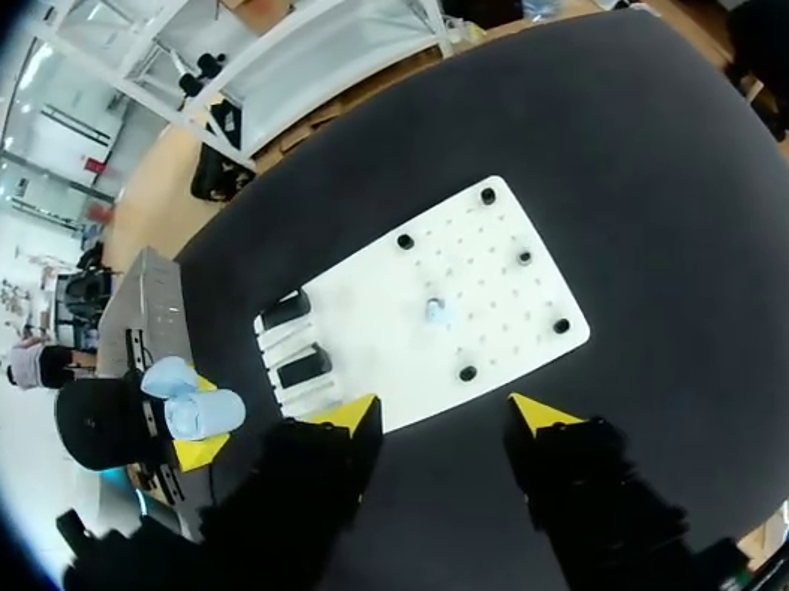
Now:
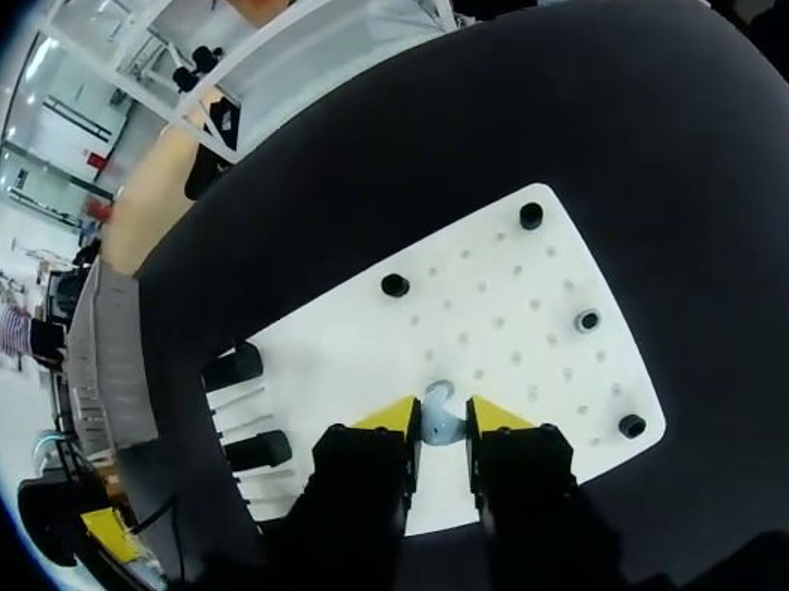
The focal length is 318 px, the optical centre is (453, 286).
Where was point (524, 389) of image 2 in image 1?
[488, 303]
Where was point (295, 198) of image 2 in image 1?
[330, 190]
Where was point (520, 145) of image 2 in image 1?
[484, 151]
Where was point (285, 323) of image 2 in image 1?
[328, 274]
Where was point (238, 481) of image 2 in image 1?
[281, 404]
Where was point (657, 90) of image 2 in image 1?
[590, 100]
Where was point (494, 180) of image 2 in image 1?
[467, 174]
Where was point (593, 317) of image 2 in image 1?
[529, 257]
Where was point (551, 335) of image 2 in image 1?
[503, 269]
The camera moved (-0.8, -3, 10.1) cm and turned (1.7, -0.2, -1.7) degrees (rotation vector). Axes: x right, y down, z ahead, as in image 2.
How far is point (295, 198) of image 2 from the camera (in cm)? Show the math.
Same point in image 1: (330, 190)
Lens distortion: too large to triangulate
Depth by eye ≈ 21.2 cm
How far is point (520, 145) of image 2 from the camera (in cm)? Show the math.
Same point in image 1: (484, 151)
Lens distortion: too large to triangulate
Depth by eye ≈ 18.1 cm
